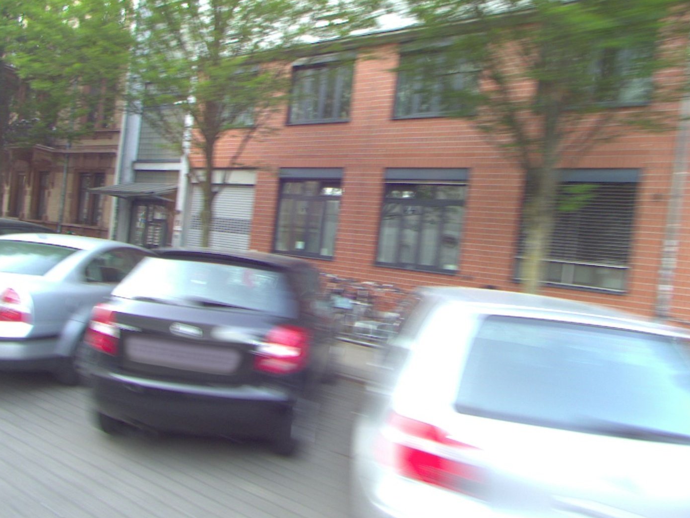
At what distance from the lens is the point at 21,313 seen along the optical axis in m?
4.22

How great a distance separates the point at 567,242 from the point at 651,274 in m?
1.72

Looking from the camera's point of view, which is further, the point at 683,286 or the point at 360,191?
the point at 360,191

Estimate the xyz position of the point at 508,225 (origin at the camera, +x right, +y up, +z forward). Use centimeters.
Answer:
(376, 73, 1124)

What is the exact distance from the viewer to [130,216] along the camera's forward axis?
19.3 m

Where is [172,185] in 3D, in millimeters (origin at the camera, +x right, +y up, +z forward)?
(-6196, 2523, 17889)

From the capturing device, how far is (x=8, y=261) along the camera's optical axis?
468cm

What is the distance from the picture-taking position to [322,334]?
4.35 meters

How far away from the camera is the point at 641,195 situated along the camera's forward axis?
9.88 meters

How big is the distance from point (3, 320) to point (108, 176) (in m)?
17.0

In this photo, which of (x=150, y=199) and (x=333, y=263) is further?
(x=150, y=199)

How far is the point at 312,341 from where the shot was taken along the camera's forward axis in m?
3.80

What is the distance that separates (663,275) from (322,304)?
26.2ft

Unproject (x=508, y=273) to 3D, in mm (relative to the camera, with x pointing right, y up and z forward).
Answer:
(3749, -318, 11156)

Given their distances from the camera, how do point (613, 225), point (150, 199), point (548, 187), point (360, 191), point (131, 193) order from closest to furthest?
point (548, 187), point (613, 225), point (360, 191), point (131, 193), point (150, 199)

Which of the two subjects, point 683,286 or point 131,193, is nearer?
point 683,286

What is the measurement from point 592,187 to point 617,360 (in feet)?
20.8

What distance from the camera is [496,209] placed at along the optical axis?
11414 millimetres

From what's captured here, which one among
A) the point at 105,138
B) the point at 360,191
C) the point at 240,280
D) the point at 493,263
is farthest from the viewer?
the point at 105,138

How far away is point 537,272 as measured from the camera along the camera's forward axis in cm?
754

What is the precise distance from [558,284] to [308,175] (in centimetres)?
749

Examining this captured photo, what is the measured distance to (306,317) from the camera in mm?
3862

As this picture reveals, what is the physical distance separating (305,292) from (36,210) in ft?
75.3
